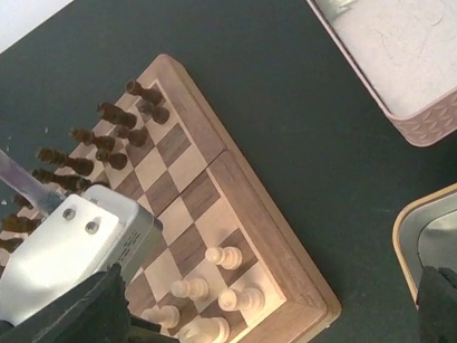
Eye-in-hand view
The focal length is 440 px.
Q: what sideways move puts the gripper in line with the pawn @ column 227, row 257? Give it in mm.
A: 28 mm left
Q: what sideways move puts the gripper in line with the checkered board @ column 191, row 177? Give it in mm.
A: 62 mm left
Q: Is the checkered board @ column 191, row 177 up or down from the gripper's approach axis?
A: Down
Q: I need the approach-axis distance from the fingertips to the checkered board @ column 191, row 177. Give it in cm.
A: About 23.3 cm
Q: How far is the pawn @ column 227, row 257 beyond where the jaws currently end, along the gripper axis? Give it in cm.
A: About 16.4 cm
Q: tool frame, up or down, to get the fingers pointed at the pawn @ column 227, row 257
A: Down
